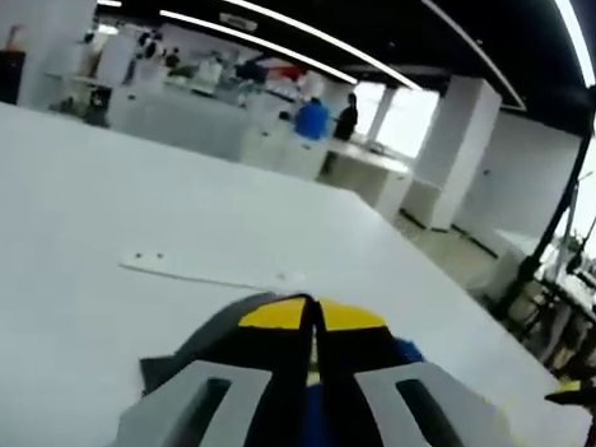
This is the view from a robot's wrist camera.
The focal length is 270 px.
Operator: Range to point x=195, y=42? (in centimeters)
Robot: About 491.4 centimeters
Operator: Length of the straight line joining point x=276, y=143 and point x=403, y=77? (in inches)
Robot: About 162.9 inches
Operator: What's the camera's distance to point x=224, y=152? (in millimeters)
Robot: About 934 millimeters
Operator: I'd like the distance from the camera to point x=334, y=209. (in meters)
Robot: About 0.837 meters
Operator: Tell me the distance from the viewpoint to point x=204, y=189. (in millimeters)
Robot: About 622 millimeters
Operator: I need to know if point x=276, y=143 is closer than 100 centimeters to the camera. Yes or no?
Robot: No
